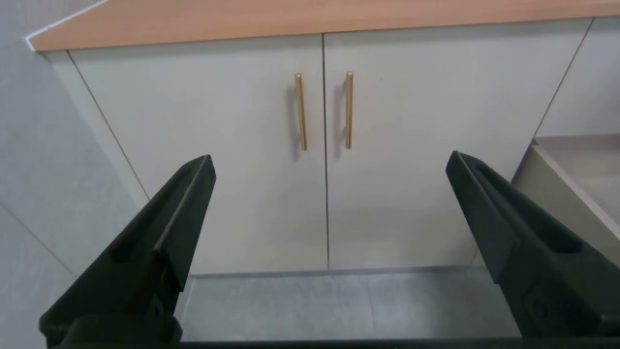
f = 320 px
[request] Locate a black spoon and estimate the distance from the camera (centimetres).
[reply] The camera can't see the black spoon from here.
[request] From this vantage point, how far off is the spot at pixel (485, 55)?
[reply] Measured from the camera, the spot at pixel (485, 55) is 50.2 centimetres away.
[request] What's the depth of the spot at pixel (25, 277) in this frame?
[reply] Along the camera's viewing axis, the spot at pixel (25, 277) is 45.2 centimetres out.
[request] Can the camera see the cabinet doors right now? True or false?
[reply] True
